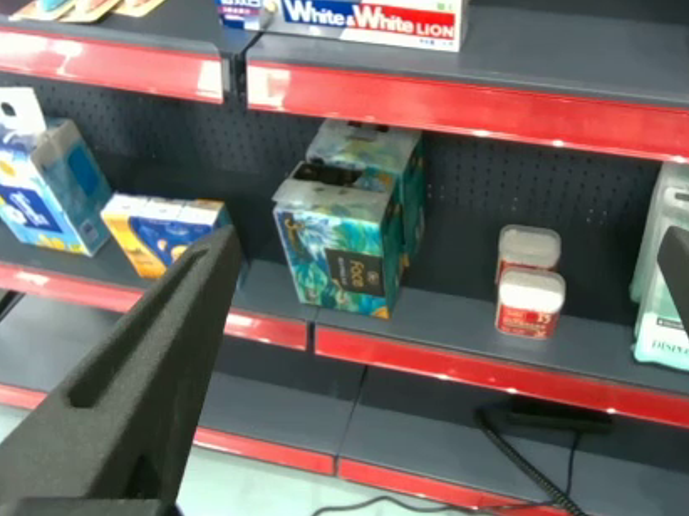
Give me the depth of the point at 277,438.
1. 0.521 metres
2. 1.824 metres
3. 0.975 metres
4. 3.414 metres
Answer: 3. 0.975 metres
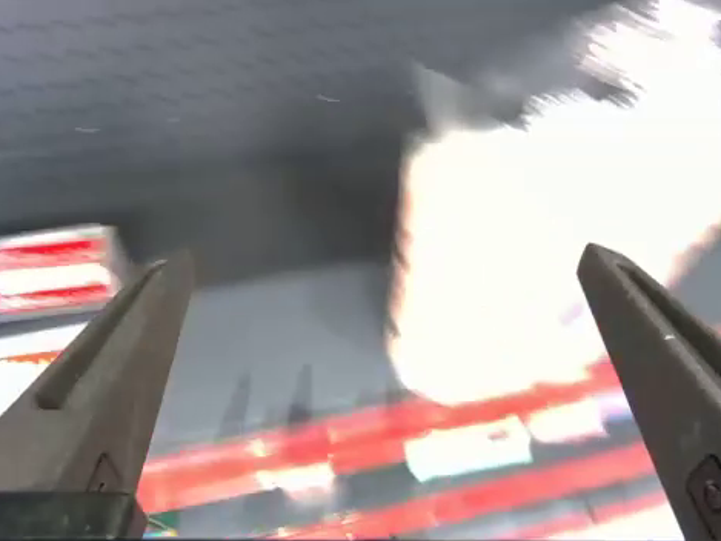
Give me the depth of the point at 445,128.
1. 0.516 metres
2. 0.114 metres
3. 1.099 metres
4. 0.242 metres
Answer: 4. 0.242 metres
